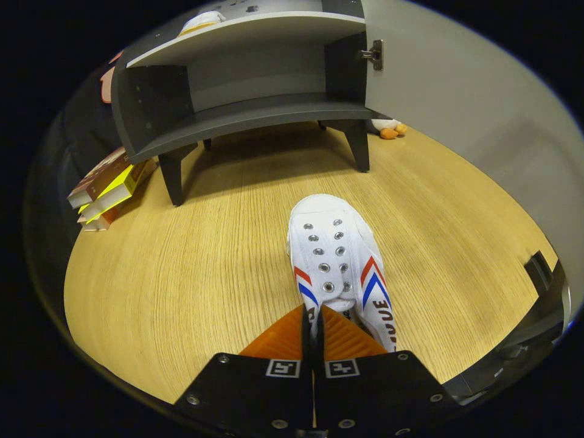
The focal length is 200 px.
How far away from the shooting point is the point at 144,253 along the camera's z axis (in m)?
0.22

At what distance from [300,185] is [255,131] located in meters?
0.32

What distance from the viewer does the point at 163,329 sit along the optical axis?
0.484ft

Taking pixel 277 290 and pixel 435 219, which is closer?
pixel 277 290

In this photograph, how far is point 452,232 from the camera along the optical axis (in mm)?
208

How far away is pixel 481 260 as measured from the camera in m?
0.17

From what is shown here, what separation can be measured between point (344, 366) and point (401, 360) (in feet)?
0.08

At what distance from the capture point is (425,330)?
0.13 meters

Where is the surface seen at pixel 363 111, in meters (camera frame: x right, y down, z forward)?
(0.093, -0.171, 0.224)

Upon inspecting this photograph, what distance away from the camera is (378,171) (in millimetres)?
318

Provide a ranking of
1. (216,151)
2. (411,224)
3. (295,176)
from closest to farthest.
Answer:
(411,224), (295,176), (216,151)

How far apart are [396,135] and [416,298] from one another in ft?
1.62

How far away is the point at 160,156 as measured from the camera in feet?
0.77

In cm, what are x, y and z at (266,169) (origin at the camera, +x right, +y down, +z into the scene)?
(-4.5, -9.9, 33.7)

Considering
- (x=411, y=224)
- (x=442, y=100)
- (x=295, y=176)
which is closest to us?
(x=442, y=100)

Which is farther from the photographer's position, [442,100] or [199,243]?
[199,243]

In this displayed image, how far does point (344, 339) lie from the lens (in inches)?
3.50

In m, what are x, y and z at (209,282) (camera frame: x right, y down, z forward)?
(-0.089, 0.076, 0.190)

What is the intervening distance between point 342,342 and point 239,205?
23.4cm

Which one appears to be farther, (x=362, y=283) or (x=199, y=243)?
(x=199, y=243)

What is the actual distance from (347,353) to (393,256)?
6.11 inches

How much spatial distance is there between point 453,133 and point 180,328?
13.54 inches

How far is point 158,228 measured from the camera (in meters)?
0.26
